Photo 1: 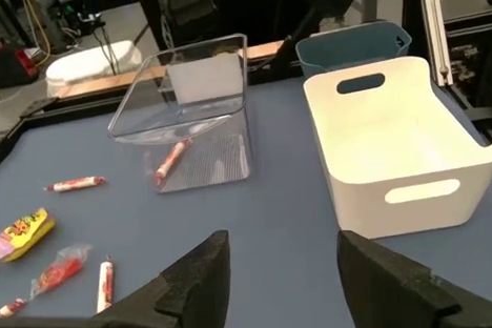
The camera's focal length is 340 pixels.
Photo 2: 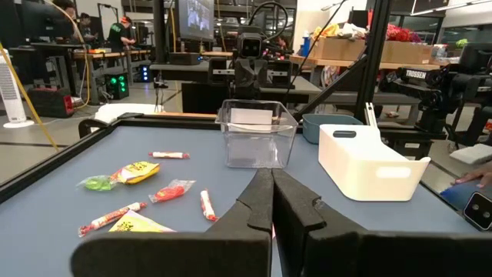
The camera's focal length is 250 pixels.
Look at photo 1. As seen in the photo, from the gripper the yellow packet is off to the left.
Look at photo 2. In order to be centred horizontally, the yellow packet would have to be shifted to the right.
